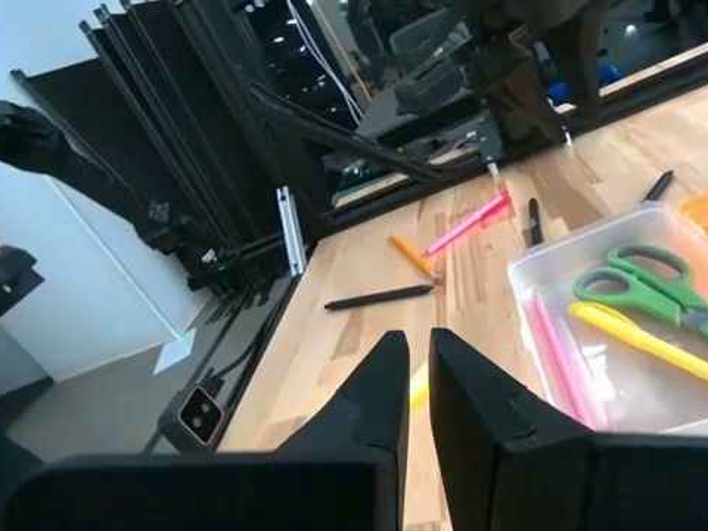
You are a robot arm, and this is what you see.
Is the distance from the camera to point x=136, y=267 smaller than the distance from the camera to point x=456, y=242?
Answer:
nope
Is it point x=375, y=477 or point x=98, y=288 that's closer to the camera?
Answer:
point x=375, y=477
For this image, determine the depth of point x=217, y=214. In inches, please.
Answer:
124.0 inches
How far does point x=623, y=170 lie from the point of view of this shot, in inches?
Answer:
20.8 inches
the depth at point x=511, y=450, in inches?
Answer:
2.2 inches
